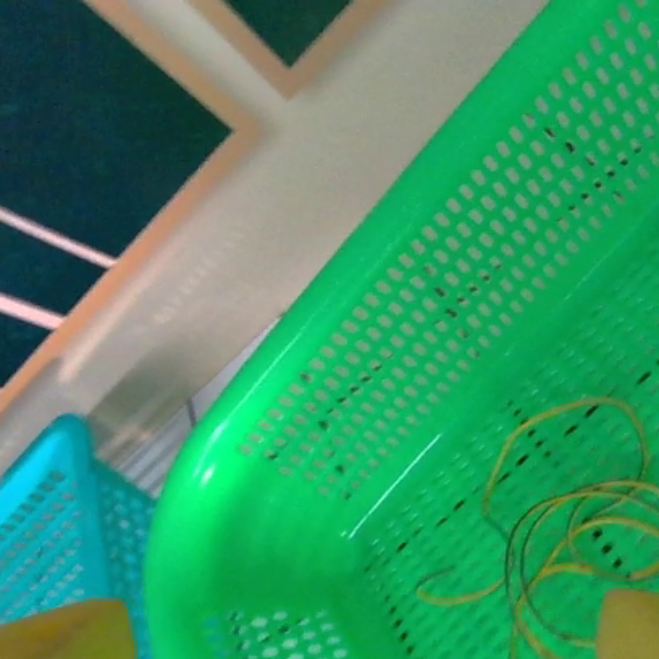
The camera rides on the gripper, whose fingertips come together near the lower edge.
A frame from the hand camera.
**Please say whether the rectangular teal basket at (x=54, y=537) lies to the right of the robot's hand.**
No.

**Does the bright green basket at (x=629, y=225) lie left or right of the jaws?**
Right, I think.

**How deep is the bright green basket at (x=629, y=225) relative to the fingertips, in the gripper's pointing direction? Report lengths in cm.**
About 22.3cm along the axis.

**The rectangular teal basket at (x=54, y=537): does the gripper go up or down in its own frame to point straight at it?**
Move the gripper down.

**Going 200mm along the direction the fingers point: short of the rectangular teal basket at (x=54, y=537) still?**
Yes.

